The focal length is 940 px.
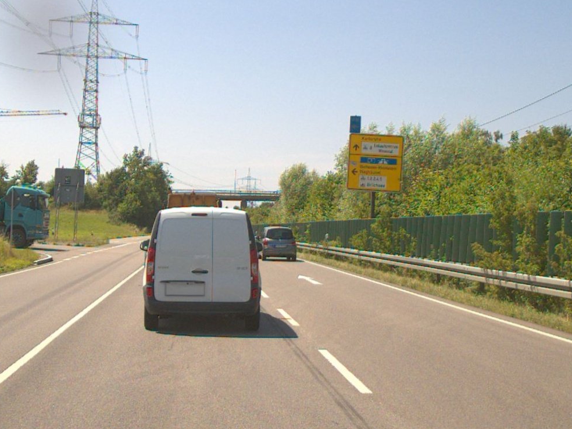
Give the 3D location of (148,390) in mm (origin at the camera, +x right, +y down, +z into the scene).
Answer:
(-1299, 1587, 8781)

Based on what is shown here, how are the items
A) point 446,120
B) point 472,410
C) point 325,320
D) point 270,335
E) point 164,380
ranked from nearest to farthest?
point 472,410
point 164,380
point 270,335
point 325,320
point 446,120

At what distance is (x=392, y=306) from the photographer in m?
19.4

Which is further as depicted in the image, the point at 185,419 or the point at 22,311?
the point at 22,311

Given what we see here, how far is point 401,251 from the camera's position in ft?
102

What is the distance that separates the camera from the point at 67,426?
711cm

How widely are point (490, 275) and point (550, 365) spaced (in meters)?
10.4

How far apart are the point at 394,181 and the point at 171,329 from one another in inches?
1214

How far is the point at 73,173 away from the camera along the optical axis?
71923 mm

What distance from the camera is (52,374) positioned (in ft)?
31.5

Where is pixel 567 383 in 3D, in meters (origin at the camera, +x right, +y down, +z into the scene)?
(2.88, 1.65, 9.86)

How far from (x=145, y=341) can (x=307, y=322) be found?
3734 mm

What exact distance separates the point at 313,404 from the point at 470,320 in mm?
8684

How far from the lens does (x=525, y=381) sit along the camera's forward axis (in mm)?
9836

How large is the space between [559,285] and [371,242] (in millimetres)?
19093

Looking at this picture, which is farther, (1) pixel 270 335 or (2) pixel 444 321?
(2) pixel 444 321

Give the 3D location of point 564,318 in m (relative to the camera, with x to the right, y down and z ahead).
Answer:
(4.69, 1.68, 16.28)

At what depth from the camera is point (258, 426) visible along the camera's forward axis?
720 centimetres

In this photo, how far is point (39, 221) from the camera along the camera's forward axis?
5265 cm

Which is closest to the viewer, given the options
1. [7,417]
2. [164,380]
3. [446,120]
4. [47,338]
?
[7,417]

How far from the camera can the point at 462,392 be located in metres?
9.13

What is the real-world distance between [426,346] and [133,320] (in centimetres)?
516

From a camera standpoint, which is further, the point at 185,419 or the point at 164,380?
the point at 164,380
